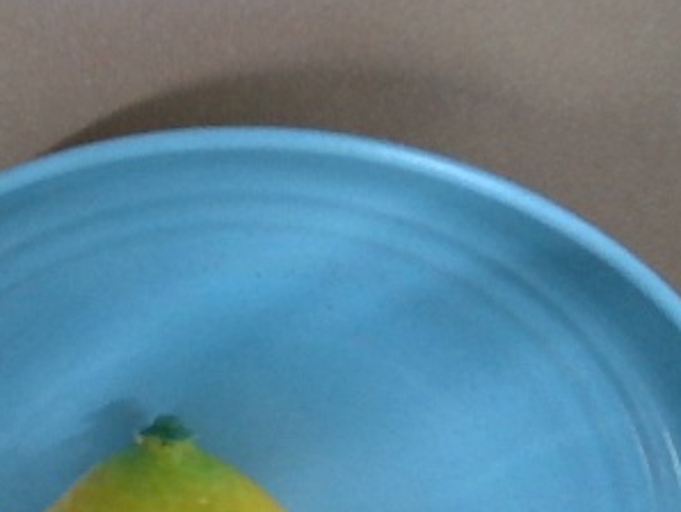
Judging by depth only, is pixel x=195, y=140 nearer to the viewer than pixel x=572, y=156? Yes.
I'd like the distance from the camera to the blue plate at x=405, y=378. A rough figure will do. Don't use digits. Sixteen centimetres.
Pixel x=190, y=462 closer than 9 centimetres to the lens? No.
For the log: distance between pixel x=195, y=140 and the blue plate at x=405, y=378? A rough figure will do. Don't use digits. Six centimetres.
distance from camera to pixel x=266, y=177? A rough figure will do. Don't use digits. Fourteen centimetres.
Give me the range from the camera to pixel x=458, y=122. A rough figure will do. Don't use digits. Sixteen centimetres.
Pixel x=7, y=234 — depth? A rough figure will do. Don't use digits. Fourteen centimetres.
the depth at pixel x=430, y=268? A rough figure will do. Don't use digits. Fifteen centimetres.
